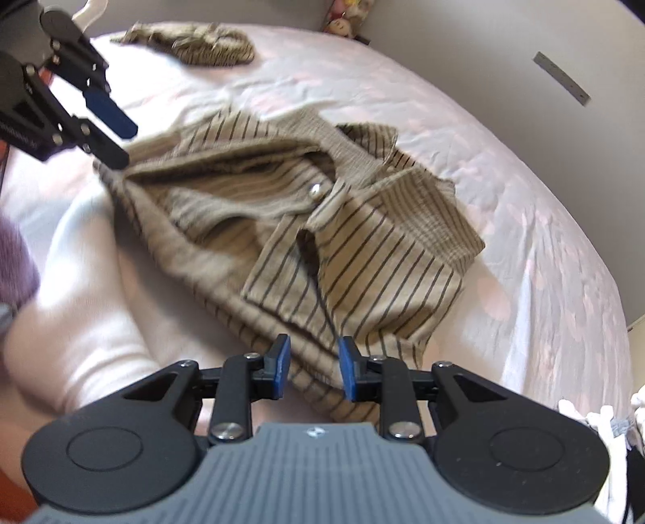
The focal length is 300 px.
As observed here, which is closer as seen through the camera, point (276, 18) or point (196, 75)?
point (196, 75)

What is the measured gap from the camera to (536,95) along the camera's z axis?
128.2 cm

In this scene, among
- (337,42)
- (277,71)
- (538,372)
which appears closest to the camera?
(538,372)

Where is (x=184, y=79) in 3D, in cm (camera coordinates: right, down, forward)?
(-22.4, -32.5, 40.2)

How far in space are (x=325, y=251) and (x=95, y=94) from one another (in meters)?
0.20

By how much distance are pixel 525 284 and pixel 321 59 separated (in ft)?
2.49

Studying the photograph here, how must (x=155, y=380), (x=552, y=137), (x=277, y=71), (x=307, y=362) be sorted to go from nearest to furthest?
(x=155, y=380) < (x=307, y=362) < (x=277, y=71) < (x=552, y=137)

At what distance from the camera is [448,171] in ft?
1.76

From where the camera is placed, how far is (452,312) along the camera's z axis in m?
0.32

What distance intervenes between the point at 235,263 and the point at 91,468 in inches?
6.88

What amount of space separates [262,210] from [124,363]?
15.2cm

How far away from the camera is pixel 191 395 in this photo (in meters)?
0.07

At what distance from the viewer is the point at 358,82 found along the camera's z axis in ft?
2.17

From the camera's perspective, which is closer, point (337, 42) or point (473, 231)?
point (473, 231)

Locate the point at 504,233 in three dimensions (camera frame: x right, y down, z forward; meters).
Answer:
(0.361, -0.073, 0.497)

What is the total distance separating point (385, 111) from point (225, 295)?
588 mm

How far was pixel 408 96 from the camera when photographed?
0.75m

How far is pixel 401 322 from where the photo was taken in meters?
0.23

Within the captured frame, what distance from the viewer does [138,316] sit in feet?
0.64

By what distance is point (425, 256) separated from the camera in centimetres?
26.2

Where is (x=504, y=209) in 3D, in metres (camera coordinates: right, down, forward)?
(0.410, -0.136, 0.561)

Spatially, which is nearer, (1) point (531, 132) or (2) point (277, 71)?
(2) point (277, 71)

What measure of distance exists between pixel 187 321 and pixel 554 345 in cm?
52.7
